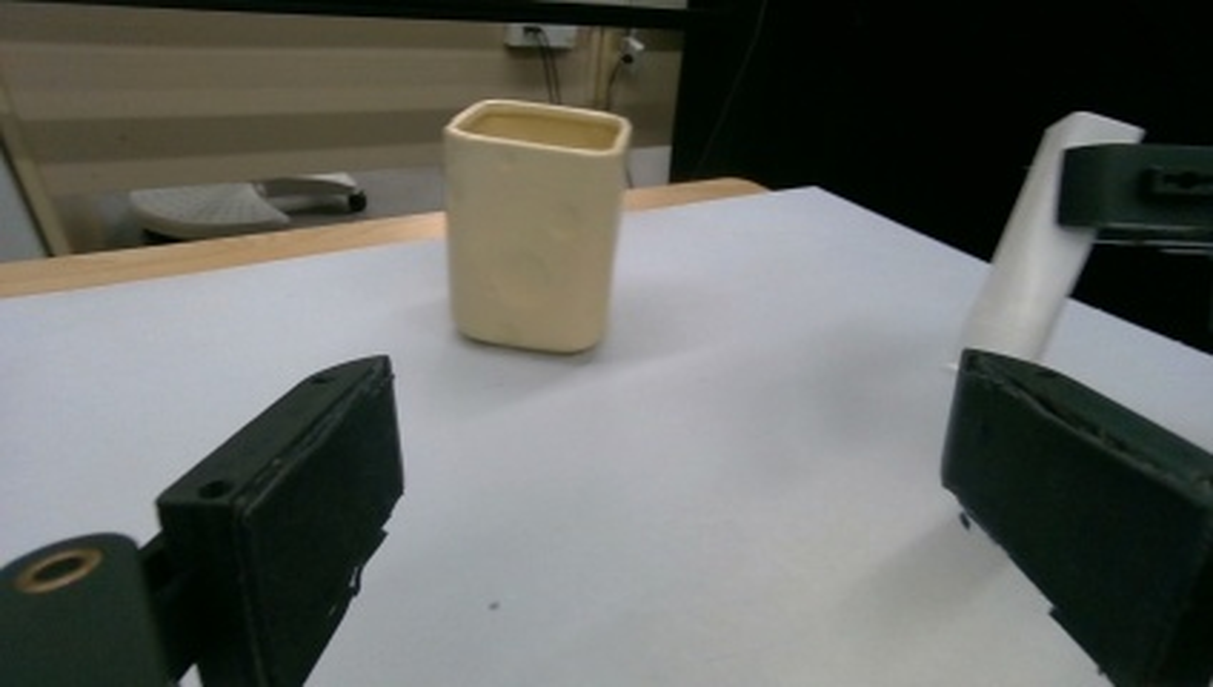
Please provide the camera-relative position of the cup as an (x, y, z) triple in millimetres, using the convention x right, y down, z forward. (-30, -81, 264)
Relative to the camera, where is the white tube? Axes are x right, y down, z forward; units are millimetres. (137, -29, 192)
